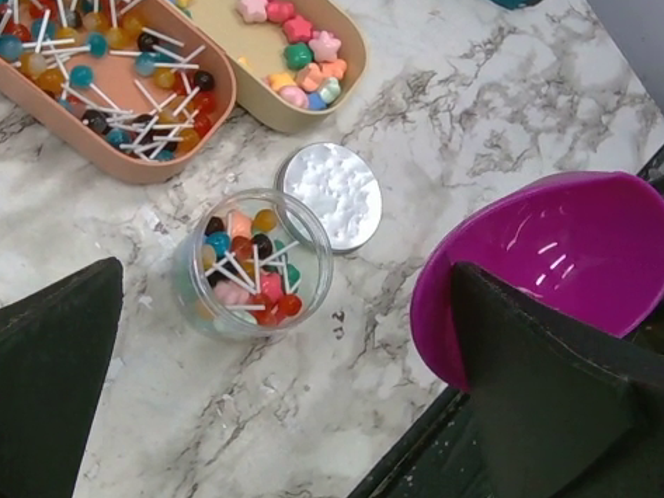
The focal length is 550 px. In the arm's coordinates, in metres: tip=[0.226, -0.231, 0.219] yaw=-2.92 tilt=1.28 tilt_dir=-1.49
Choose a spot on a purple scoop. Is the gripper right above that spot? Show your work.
Purple scoop: pixel (590, 243)
Going straight down, the gripper lands at: (147, 352)
Offset right in the image ≈ 0.113 m
Offset up in the image ≈ 0.021 m
Image right, in the arm's axes = (cos(yaw), sin(yaw)) = (cos(-2.92), sin(-2.92)) = (-0.976, -0.220)
Image up, in the arm's axes = (-sin(yaw), cos(yaw)) = (0.220, -0.976)
Move = offset right * image right + offset up * image up = 0.113 * (-0.976, -0.220) + 0.021 * (0.220, -0.976) = (-0.106, -0.045) m
New position = tip + move = (0.226, -0.231) + (-0.106, -0.045) = (0.120, -0.276) m
Length of the move = sqrt((-0.106)^2 + (-0.045)^2) = 0.115 m
Lined up (within 0.02 m)? 0.115 >= 0.02, so no
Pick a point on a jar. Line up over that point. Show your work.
Jar: pixel (299, 233)
Going straight down, the gripper lands at: (147, 352)
Offset right in the image ≈ 0.089 m
Offset up in the image ≈ 0.080 m
Image right, in the arm's axes = (cos(yaw), sin(yaw)) = (cos(-2.92), sin(-2.92)) = (-0.976, -0.220)
Image up, in the arm's axes = (-sin(yaw), cos(yaw)) = (0.220, -0.976)
Move = offset right * image right + offset up * image up = 0.089 * (-0.976, -0.220) + 0.080 * (0.220, -0.976) = (-0.069, -0.098) m
New position = tip + move = (0.226, -0.231) + (-0.069, -0.098) = (0.157, -0.329) m
Length of the move = sqrt((-0.069)^2 + (-0.098)^2) = 0.120 m
Lined up to begin with (within 0.02 m)? 0.120 >= 0.02, so no
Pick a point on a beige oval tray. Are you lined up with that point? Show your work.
Beige oval tray: pixel (259, 44)
Going straight down, the gripper lands at: (147, 352)
Offset right in the image ≈ 0.057 m
Offset up in the image ≈ 0.229 m
Image right, in the arm's axes = (cos(yaw), sin(yaw)) = (cos(-2.92), sin(-2.92)) = (-0.976, -0.220)
Image up, in the arm's axes = (-sin(yaw), cos(yaw)) = (0.220, -0.976)
Move = offset right * image right + offset up * image up = 0.057 * (-0.976, -0.220) + 0.229 * (0.220, -0.976) = (-0.005, -0.236) m
New position = tip + move = (0.226, -0.231) + (-0.005, -0.236) = (0.221, -0.467) m
Length of the move = sqrt((-0.005)^2 + (-0.236)^2) = 0.236 m
Lined up (within 0.02 m)? 0.236 >= 0.02, so no
